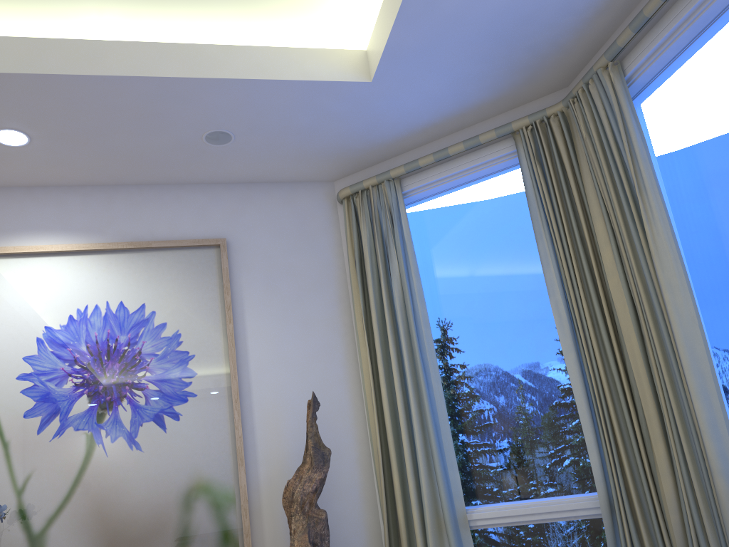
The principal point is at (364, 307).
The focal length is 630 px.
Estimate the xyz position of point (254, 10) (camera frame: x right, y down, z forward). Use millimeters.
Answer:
(-429, -1159, 2461)

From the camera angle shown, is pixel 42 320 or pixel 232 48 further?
pixel 42 320

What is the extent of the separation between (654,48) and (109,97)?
1989mm

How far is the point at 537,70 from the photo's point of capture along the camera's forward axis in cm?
258

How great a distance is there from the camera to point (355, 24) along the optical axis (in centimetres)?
259

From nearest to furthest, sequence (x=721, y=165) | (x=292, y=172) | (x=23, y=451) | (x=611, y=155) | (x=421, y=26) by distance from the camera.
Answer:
1. (x=721, y=165)
2. (x=421, y=26)
3. (x=611, y=155)
4. (x=23, y=451)
5. (x=292, y=172)

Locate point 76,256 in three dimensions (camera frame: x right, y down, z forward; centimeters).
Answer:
(-131, -23, 286)

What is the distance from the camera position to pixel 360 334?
118 inches

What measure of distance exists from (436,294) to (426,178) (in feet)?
1.82

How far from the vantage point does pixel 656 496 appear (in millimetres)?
2258

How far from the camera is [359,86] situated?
8.29ft

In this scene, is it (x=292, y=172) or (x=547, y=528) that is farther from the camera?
(x=292, y=172)

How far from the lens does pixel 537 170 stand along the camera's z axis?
8.81 feet

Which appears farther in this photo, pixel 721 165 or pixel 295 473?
pixel 295 473

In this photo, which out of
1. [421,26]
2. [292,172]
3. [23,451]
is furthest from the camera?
[292,172]

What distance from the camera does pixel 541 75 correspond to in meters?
2.62

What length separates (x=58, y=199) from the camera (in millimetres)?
2933

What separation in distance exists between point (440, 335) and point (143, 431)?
1.38 m

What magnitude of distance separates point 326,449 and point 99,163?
5.29ft

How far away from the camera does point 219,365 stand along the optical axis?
2866 mm

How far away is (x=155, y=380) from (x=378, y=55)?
166cm

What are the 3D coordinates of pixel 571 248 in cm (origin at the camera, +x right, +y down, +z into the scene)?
(84, -24, 255)

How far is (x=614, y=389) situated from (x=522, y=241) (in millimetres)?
761
